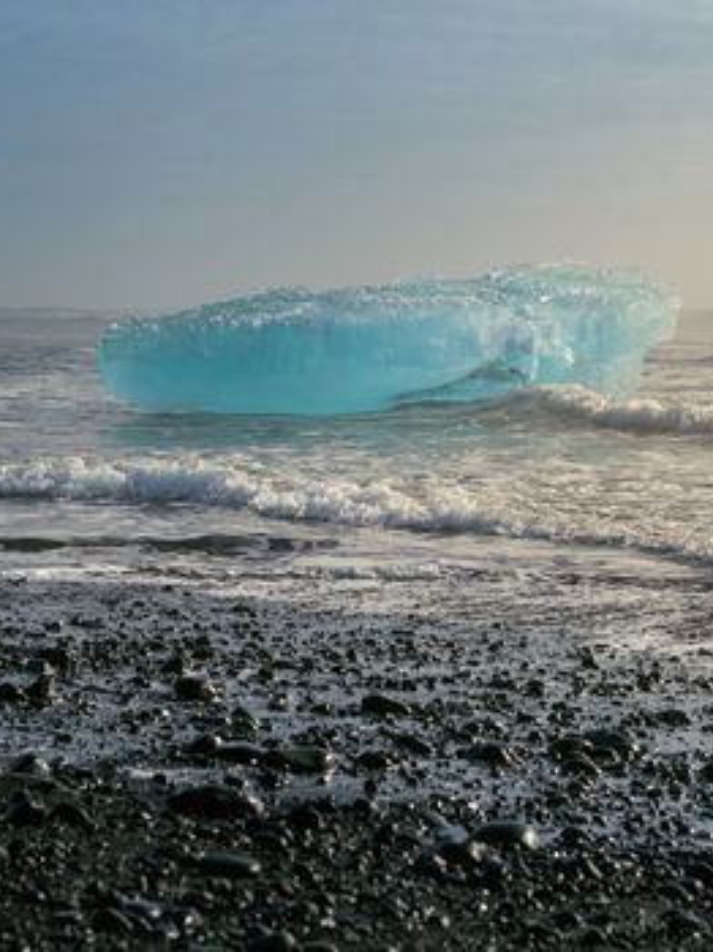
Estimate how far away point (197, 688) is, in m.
7.238
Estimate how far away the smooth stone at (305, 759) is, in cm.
591.2
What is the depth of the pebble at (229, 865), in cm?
464.8
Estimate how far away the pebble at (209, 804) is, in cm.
528.5
